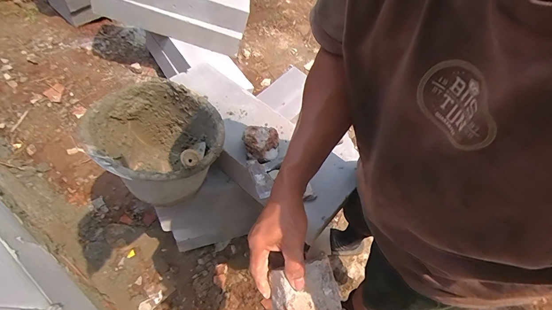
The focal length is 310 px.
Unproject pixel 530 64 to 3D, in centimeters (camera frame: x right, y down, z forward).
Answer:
(13.2, -4.7, 15.9)

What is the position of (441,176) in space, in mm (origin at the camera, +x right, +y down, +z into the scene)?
(157, 20, 291)

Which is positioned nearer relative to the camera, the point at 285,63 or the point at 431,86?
the point at 431,86

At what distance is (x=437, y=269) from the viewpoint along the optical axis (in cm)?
43.4

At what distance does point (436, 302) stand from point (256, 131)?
48.1 cm

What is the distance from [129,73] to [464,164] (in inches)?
60.11

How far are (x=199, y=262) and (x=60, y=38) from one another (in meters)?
1.26

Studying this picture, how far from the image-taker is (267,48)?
1.67 meters

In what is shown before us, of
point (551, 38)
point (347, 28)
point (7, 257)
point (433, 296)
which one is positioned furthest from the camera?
point (7, 257)

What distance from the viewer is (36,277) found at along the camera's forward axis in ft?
2.28

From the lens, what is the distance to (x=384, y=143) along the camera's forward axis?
359 mm

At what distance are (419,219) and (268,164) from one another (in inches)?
15.39

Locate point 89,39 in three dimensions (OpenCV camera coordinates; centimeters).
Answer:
(-90.8, -56.3, 149.0)

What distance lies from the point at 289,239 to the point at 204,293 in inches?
31.57

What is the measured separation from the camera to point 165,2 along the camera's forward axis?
1175 mm

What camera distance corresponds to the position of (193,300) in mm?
1026

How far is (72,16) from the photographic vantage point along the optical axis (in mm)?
1513

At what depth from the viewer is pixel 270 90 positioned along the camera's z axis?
1374 mm

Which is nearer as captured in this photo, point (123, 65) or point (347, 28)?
point (347, 28)

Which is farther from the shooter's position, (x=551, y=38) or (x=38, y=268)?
(x=38, y=268)

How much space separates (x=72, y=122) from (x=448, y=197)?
1.48m

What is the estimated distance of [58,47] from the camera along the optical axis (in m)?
1.44

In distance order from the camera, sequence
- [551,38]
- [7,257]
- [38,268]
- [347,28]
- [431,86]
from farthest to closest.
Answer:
1. [38,268]
2. [7,257]
3. [347,28]
4. [431,86]
5. [551,38]
